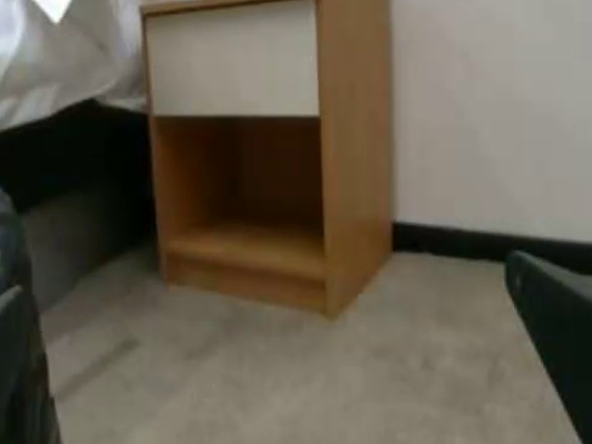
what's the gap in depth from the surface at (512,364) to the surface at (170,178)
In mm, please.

Roughly 309 millimetres farther from the camera.

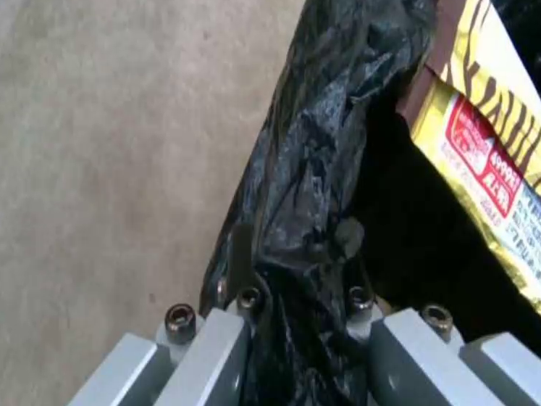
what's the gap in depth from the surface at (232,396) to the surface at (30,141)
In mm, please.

Roughly 305 millimetres farther from the camera.

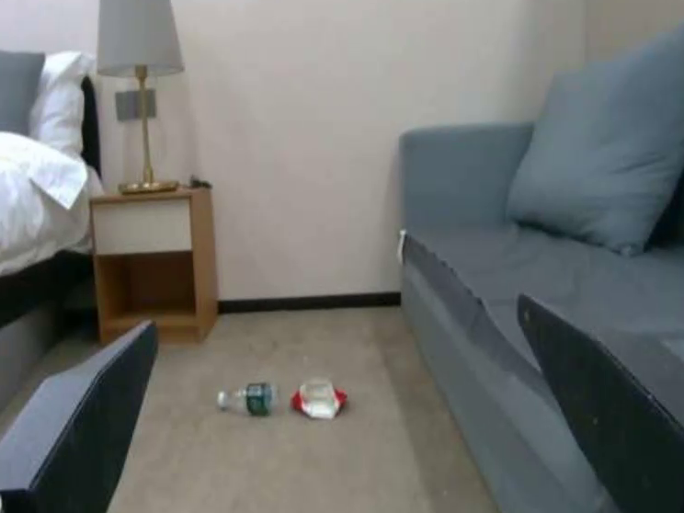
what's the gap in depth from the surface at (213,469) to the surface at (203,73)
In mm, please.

Roughly 901 millimetres farther from the camera.

